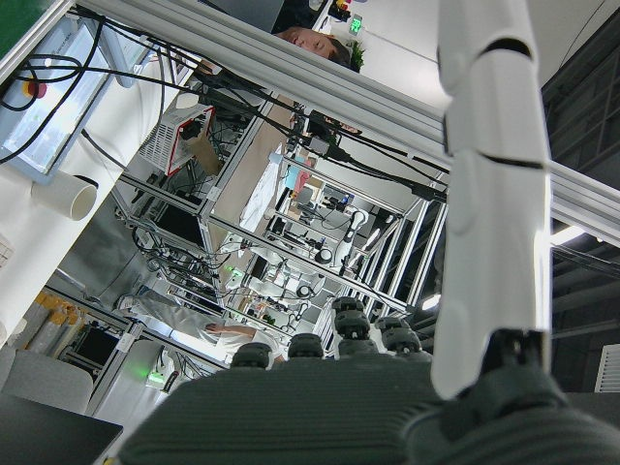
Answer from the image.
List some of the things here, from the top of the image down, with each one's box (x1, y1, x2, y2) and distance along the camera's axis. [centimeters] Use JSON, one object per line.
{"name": "white cup", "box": [31, 170, 97, 221], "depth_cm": 91.7}
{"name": "gray chair", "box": [0, 346, 93, 414], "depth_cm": 136.3}
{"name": "black flat panel", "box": [0, 393, 123, 465], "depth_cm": 65.7}

